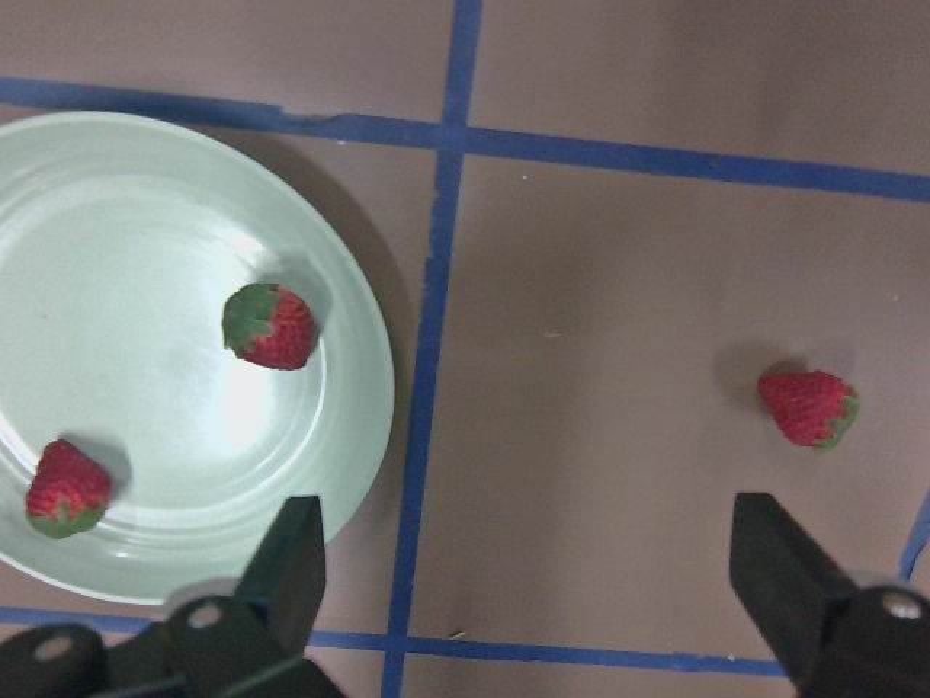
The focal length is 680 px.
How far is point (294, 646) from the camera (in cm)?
11.8
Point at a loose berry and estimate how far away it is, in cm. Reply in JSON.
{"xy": [810, 406], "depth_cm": 26.8}
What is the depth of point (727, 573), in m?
0.322
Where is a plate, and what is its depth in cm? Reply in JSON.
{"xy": [132, 233], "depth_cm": 25.5}
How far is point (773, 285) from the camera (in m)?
0.275
